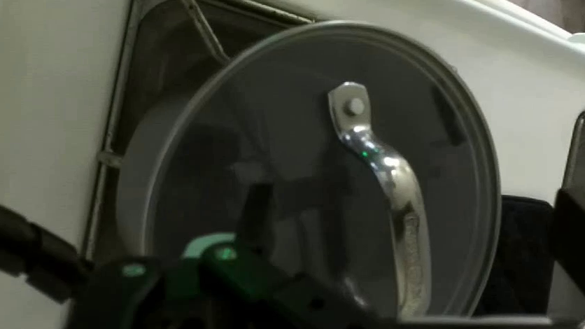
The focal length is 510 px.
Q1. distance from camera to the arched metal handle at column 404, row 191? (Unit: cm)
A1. 19.2 cm

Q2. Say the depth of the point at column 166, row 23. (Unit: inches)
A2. 11.6 in

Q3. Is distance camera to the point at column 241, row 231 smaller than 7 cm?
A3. No

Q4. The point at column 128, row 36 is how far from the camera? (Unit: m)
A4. 0.280 m

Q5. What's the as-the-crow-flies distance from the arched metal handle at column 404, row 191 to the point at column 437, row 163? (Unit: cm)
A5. 6.0 cm

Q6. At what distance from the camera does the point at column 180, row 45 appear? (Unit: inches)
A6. 11.9 in

